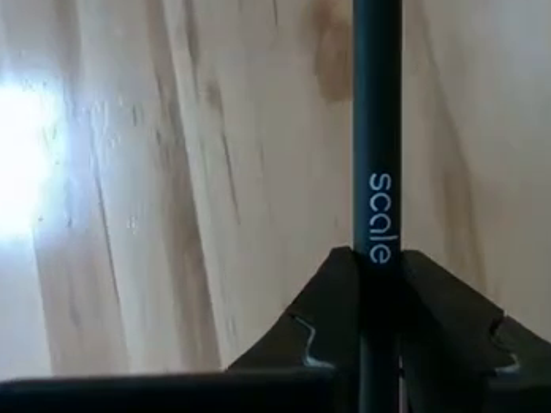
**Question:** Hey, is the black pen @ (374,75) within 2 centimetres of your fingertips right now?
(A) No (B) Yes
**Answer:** A

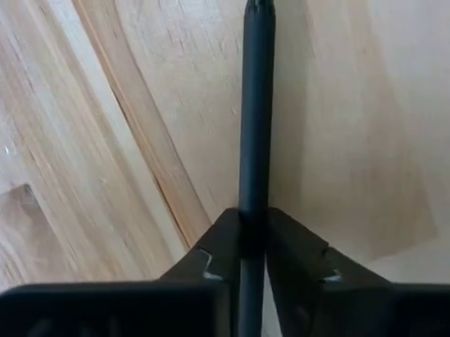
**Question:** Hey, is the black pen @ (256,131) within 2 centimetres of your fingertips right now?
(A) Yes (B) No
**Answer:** B

